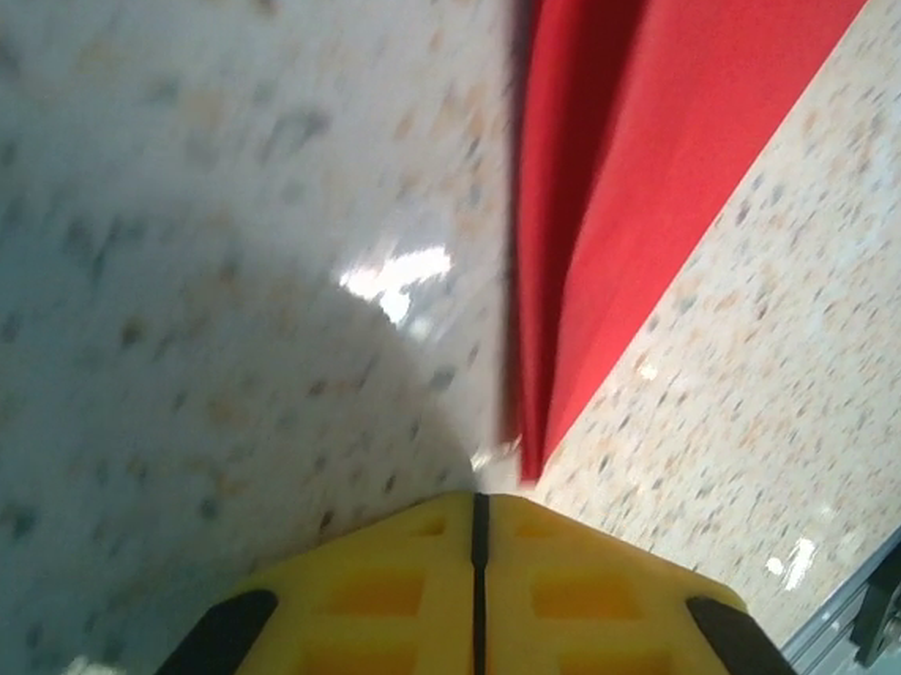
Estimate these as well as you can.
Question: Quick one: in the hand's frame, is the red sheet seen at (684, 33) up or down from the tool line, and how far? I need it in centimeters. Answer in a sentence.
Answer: The gripper's vertical error to the red sheet seen at (684, 33), expressed in its own frame, is 6.8 centimeters up.

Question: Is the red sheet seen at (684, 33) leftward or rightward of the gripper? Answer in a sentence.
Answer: To bring the tool in line with the red sheet seen at (684, 33), nudge it right.

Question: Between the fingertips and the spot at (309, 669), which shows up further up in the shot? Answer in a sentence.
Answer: In the shot, the fingertips appear further up.

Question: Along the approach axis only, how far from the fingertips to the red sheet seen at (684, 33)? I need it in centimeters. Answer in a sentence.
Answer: The remaining forward travel before the fingers are even with the red sheet seen at (684, 33) is 1.8 centimeters.

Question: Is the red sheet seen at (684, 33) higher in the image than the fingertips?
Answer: Yes.

